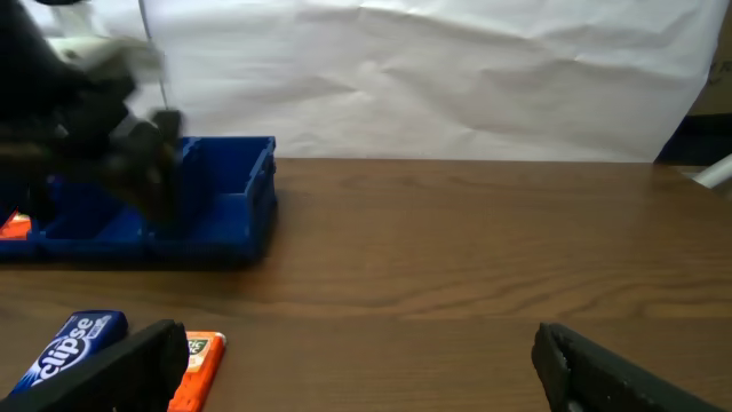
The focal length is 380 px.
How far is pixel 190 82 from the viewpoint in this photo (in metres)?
0.548

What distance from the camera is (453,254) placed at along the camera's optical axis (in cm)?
40.1

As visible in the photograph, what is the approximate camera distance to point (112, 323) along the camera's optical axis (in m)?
0.280

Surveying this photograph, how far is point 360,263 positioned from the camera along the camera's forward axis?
38.6 centimetres

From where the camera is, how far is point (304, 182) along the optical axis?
21.31 inches

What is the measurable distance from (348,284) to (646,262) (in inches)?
12.54

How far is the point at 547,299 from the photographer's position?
0.345m

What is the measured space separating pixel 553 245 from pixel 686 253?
14.6 cm

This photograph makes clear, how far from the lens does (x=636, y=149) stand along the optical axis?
0.616 meters

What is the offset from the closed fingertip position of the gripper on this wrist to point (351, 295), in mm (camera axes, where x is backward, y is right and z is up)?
(-245, -12, -49)

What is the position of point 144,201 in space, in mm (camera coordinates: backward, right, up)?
(-206, -121, 4)

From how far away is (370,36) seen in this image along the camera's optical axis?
0.522 meters

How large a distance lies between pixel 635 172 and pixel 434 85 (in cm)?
35.6

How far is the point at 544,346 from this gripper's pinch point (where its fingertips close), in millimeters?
46

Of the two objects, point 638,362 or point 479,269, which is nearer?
point 638,362

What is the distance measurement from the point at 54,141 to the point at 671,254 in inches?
21.32

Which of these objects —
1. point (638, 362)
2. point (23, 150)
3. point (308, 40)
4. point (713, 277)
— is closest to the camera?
point (23, 150)

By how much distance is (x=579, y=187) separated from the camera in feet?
1.796

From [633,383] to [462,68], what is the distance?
54.4cm

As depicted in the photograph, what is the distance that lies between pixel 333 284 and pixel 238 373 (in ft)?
0.381

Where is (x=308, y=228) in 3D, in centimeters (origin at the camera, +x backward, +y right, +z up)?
(-43.9, -6.5, -2.2)

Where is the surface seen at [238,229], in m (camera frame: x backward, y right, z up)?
(-0.430, -0.144, -0.023)

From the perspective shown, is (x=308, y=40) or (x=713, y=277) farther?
(x=308, y=40)

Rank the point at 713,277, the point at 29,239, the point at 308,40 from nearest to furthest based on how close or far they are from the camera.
the point at 29,239, the point at 713,277, the point at 308,40

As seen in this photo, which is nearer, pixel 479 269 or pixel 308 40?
pixel 479 269

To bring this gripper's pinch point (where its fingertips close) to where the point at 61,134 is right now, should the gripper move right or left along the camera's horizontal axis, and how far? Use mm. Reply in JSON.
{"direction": "left", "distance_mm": 138}

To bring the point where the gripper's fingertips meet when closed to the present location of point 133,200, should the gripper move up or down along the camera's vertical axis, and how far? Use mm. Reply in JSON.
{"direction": "up", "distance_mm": 35}
